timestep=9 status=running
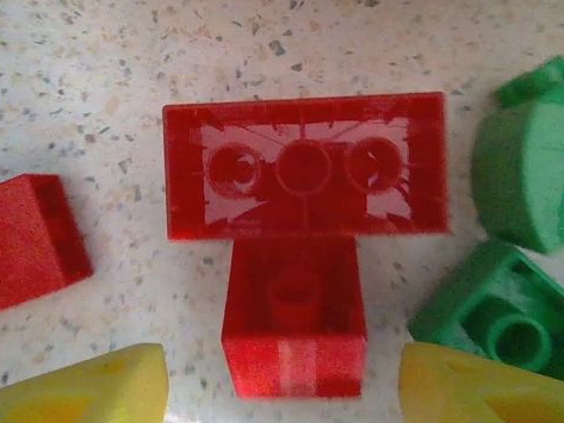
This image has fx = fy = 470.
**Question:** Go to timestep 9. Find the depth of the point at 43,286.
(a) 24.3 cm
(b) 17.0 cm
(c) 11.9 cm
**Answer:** (c)

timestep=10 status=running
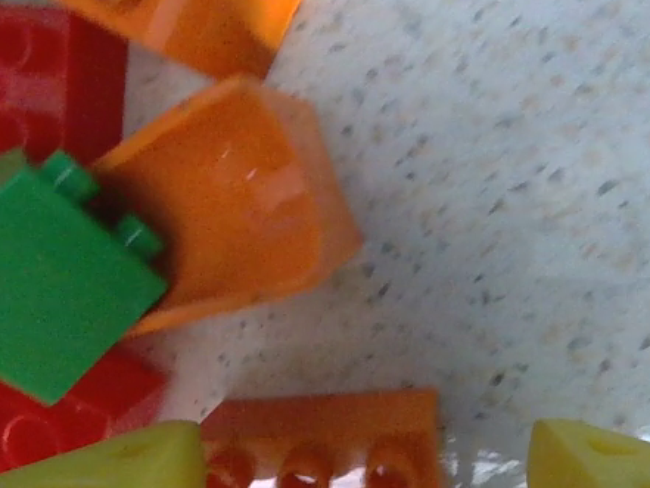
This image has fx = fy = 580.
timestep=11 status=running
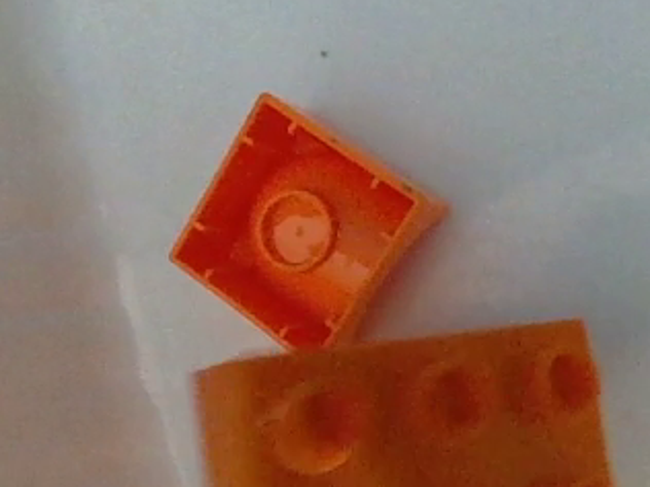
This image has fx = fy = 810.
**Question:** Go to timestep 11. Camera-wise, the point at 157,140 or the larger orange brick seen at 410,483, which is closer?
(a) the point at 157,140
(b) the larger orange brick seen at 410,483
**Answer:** (b)

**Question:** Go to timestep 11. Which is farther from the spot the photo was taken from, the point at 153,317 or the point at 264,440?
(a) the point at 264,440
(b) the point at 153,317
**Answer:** (b)

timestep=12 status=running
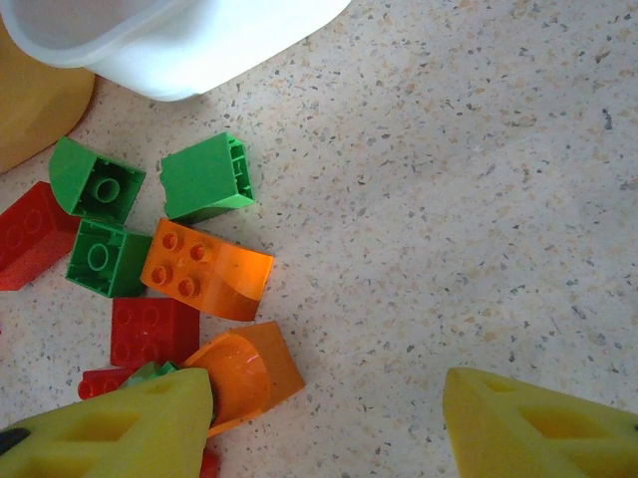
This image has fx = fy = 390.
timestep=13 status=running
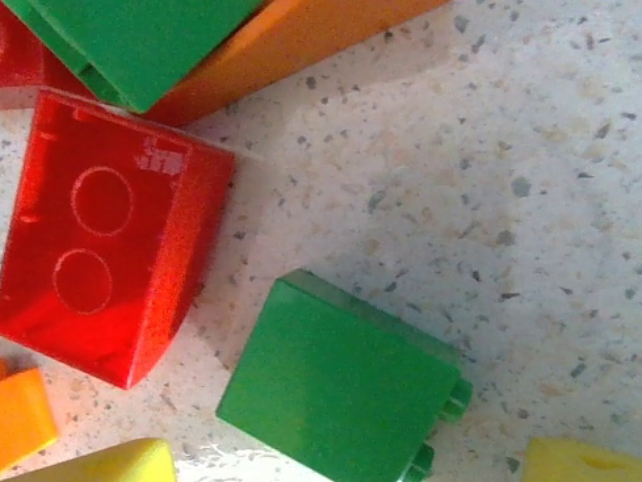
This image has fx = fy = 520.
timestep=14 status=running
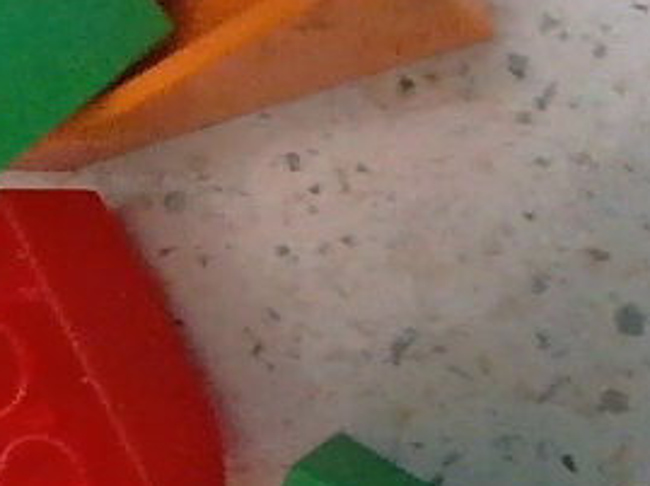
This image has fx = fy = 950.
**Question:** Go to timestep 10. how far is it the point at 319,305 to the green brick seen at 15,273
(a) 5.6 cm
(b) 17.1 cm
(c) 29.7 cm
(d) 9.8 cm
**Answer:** (a)

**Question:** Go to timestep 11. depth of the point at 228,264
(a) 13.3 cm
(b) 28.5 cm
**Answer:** (a)

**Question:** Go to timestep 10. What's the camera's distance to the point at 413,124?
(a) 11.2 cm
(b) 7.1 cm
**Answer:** (a)

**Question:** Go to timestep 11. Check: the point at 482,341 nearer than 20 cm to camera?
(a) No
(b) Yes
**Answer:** (b)

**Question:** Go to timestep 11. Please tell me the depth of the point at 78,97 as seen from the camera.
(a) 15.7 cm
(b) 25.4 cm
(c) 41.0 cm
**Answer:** (a)

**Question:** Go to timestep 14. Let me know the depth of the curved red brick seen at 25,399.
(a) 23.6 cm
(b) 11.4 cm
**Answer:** (b)

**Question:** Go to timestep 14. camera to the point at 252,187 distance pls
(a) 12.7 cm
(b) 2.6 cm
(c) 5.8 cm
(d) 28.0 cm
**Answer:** (a)

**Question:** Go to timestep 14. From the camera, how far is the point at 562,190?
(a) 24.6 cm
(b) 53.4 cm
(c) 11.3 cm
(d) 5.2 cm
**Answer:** (c)

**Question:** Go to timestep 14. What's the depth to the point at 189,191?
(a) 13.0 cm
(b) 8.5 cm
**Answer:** (a)

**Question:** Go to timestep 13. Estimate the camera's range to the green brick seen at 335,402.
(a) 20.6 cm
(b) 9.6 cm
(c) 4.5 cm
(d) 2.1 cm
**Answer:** (b)

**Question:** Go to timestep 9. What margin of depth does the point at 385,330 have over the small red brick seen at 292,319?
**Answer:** 2.3 cm

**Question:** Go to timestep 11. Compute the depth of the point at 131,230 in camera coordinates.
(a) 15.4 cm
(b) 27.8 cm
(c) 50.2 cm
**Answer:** (a)

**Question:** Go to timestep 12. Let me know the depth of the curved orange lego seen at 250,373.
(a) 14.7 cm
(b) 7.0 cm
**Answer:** (a)

